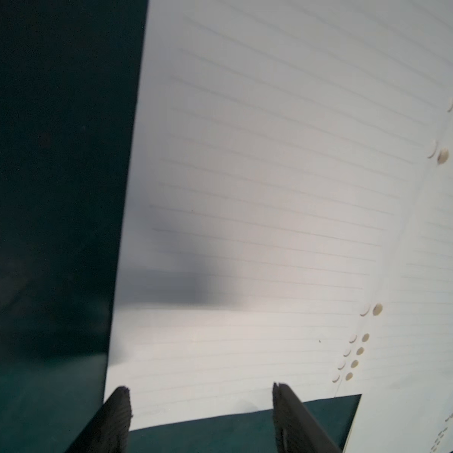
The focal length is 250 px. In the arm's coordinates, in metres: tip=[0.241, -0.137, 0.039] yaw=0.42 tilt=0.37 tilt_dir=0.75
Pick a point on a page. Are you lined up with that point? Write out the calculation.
Page: pixel (276, 196)
Where the gripper would land: (183, 333)
Error right in the picture ≈ 0.043 m
Error up in the picture ≈ 0.057 m
Picture right, in the arm's axes = (cos(yaw), sin(yaw)) = (cos(0.42), sin(0.42)) = (0.913, 0.408)
Picture up, in the arm's axes = (-sin(yaw), cos(yaw)) = (-0.408, 0.913)
Move = error right · picture right + error up · picture up = 0.043 · (0.913, 0.408) + 0.057 · (-0.408, 0.913) = (0.016, 0.070) m
New position = tip + move = (0.241, -0.137) + (0.016, 0.070) = (0.257, -0.067) m
Distance to move = √(0.016² + 0.070²) = 0.072 m
Lined up (within 0.02 m)? 0.072 ≥ 0.02, so no
